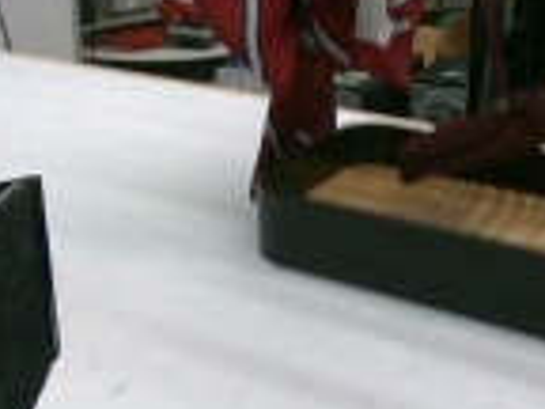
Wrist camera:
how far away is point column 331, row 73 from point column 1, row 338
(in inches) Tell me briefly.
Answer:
Best guess: 10.5 inches.
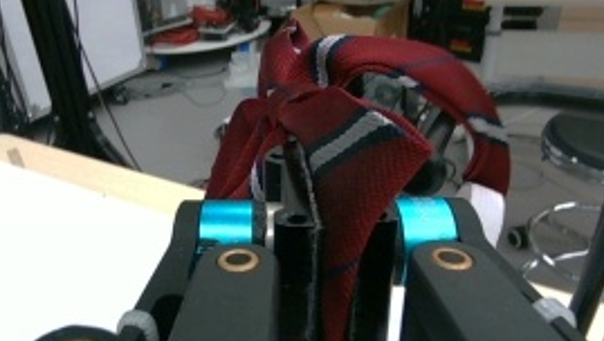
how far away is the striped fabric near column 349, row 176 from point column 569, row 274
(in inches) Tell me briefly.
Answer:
Best guess: 51.9 inches.
